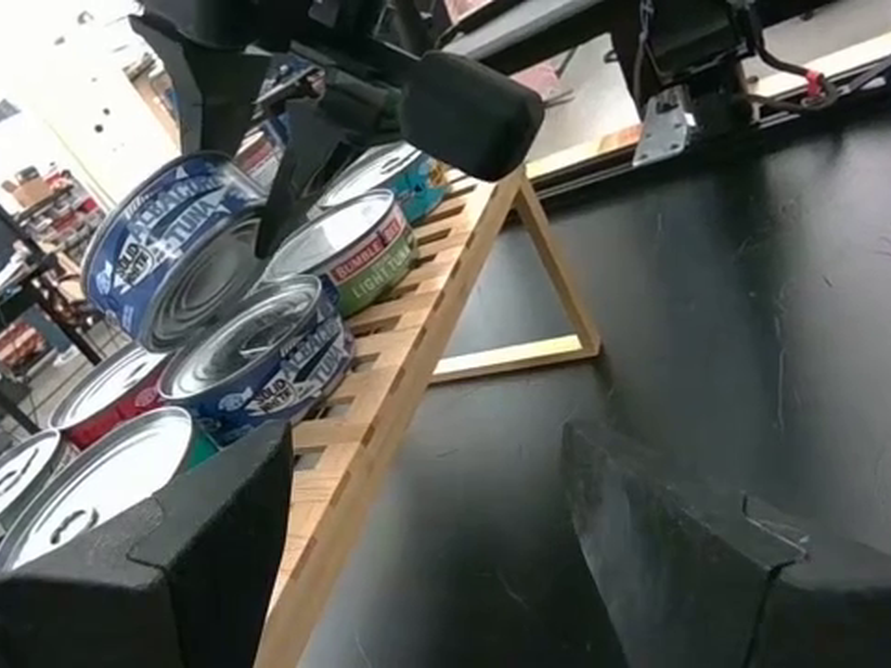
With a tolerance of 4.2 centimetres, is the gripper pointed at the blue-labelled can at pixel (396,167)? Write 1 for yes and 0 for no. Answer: 1
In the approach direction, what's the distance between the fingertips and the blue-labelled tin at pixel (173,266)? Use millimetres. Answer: ~113 millimetres
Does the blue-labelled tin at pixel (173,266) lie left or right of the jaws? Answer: Left
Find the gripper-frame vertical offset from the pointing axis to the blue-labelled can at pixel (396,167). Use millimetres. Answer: Up: 29 millimetres
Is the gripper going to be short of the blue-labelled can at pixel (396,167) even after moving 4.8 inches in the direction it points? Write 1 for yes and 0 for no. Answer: 1
